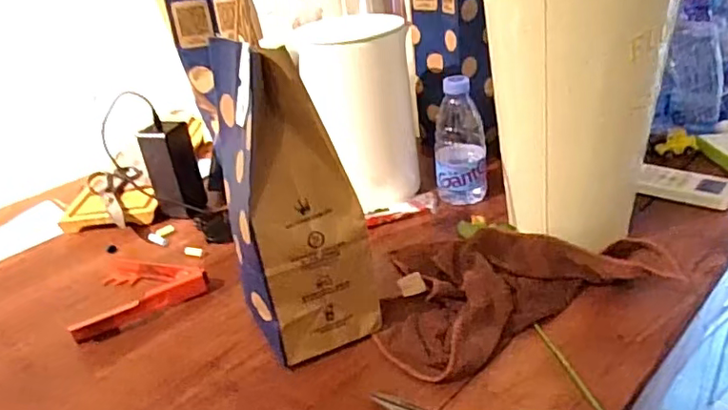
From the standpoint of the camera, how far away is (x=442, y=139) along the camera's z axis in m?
0.72

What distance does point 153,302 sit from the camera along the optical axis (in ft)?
1.95

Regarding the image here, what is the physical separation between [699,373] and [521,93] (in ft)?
2.92

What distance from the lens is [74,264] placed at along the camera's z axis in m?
0.71

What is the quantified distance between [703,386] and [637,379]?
90.7 centimetres

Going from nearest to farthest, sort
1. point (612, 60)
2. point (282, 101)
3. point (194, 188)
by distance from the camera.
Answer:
1. point (282, 101)
2. point (612, 60)
3. point (194, 188)

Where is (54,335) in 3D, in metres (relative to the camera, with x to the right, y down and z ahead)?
(-0.325, 0.137, 0.596)

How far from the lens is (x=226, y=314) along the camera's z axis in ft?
1.96

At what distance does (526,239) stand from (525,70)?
0.18 m

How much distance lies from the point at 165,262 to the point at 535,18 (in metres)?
0.50

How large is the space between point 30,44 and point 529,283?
127.1 cm

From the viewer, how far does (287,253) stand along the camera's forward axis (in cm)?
46.0

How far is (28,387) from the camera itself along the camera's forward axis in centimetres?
52.6

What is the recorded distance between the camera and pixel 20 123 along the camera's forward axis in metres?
1.34

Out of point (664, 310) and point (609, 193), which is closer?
point (664, 310)

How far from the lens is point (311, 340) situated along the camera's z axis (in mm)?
504

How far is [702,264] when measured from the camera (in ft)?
1.89

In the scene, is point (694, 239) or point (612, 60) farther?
point (694, 239)

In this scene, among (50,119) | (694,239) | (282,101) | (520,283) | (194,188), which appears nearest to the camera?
(282,101)

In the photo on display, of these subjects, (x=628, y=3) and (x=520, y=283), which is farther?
(x=520, y=283)

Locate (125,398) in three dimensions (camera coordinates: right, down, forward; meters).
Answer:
(-0.212, 0.171, 0.503)

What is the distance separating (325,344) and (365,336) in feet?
0.14

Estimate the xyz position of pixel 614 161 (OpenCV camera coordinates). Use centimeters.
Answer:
(24.9, -4.3, 56.4)
